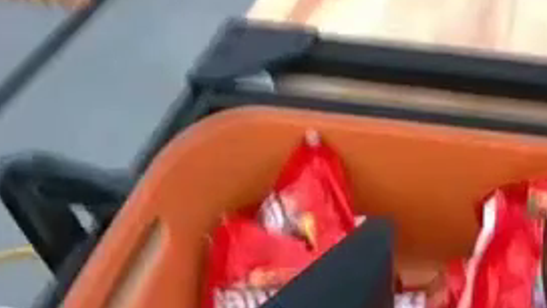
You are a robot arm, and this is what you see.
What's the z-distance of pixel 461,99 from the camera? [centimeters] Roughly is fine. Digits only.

37

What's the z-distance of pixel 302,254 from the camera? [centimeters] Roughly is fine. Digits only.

26

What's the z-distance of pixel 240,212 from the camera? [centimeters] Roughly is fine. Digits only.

29

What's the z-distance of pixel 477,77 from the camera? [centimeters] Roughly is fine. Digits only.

37

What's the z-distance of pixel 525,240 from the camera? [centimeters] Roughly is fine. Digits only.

21

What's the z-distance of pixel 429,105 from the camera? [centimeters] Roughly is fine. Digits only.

38

